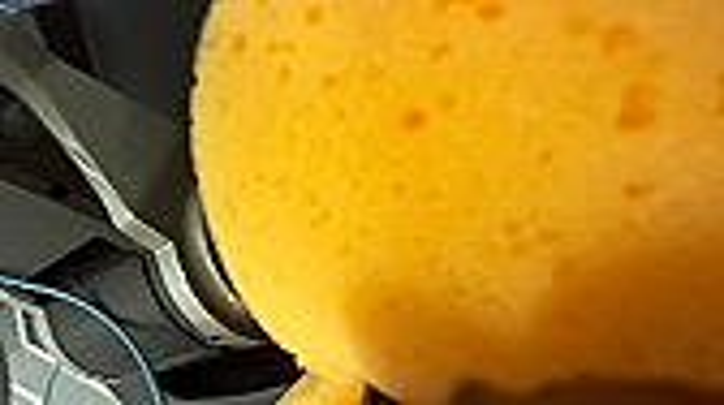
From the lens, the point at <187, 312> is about 8.1in away.
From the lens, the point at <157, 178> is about 8.1in away.
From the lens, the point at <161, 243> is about 7.8in away.
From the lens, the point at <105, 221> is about 7.5in away.
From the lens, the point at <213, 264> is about 8.0in away.
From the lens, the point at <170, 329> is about 8.6in away.
